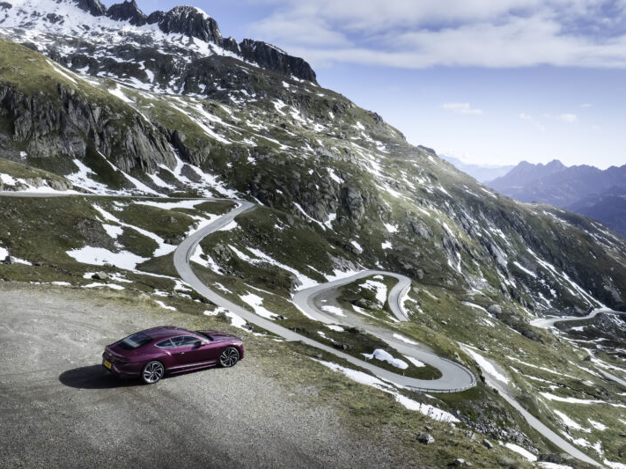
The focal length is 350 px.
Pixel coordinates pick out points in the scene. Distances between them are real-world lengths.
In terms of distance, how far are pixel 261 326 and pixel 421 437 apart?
29276mm

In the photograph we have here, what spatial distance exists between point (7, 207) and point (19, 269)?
2695cm

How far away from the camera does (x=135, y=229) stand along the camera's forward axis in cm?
7615

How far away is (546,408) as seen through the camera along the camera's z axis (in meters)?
62.9

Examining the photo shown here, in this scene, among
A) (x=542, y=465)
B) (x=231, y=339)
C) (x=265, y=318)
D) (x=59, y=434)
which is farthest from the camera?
(x=265, y=318)

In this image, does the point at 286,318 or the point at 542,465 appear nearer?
the point at 542,465

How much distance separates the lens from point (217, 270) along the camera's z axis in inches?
2852

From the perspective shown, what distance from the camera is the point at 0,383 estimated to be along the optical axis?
600 inches

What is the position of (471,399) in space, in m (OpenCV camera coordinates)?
(18.35, 19.09, 40.04)

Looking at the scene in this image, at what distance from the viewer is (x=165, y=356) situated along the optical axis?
17.8 m

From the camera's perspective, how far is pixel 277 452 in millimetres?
13172

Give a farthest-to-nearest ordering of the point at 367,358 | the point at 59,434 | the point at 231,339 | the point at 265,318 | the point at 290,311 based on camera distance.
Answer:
the point at 290,311, the point at 265,318, the point at 367,358, the point at 231,339, the point at 59,434

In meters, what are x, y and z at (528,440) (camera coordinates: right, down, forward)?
(27.06, 25.88, 43.11)

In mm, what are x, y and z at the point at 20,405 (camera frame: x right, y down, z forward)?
(-11098, 6520, 13911)

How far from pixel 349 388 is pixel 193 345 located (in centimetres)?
913

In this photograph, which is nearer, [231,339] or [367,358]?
[231,339]

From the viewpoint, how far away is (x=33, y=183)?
76.0 metres

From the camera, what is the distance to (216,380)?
18657 mm

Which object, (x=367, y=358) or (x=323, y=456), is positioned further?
(x=367, y=358)

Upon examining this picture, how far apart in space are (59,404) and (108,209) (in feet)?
241

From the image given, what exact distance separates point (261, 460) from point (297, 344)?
65.2ft

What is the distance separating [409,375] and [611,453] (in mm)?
50414

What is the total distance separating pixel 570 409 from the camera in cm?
7161
